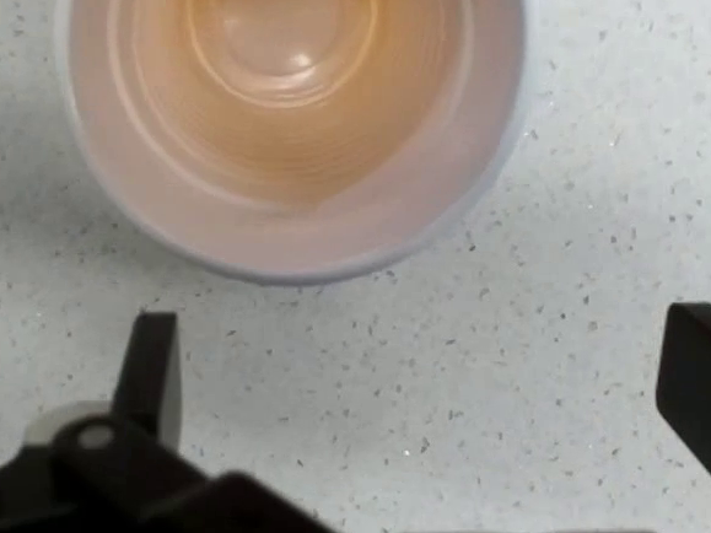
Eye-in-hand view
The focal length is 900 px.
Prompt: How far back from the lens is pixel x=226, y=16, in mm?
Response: 280 mm

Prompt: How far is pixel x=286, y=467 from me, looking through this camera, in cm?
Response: 33.3 cm

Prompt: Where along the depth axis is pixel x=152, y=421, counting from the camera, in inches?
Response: 4.9 in

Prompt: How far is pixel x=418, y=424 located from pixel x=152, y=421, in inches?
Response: 8.6 in

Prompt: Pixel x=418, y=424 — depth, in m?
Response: 0.334 m

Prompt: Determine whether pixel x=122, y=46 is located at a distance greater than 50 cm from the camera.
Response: no

